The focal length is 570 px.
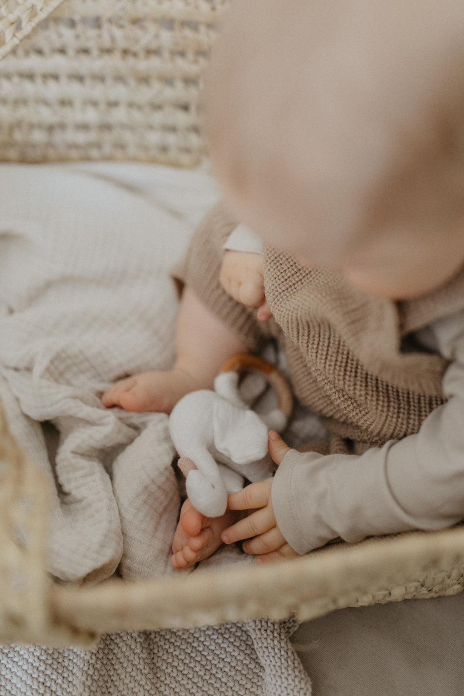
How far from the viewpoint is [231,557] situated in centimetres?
58

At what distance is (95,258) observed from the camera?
0.76 m

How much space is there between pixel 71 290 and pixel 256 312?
0.82ft

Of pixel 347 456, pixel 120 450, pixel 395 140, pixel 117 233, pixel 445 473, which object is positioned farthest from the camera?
pixel 117 233

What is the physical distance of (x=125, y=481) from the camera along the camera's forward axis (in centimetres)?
59

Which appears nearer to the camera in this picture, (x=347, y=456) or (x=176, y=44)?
(x=347, y=456)

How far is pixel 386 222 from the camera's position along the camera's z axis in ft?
1.13

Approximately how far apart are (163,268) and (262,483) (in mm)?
363

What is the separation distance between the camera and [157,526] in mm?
581

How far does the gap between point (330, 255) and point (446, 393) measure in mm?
189

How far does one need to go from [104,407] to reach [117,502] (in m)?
0.12

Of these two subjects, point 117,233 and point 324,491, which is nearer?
point 324,491

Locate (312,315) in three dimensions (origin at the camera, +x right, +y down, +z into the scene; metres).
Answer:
(0.07, -0.03, 0.52)

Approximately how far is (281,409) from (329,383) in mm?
131

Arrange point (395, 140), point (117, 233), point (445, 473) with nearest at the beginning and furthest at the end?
point (395, 140), point (445, 473), point (117, 233)

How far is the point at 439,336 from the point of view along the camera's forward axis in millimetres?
469

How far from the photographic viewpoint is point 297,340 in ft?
1.81

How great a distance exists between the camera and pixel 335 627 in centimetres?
59

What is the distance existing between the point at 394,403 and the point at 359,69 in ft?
1.02

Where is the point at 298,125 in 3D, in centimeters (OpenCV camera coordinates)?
(4, -13, 33)

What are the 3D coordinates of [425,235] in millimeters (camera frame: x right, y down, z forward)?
(120, -69, 350)

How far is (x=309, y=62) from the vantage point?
325 mm

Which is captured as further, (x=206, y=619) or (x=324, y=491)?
(x=324, y=491)
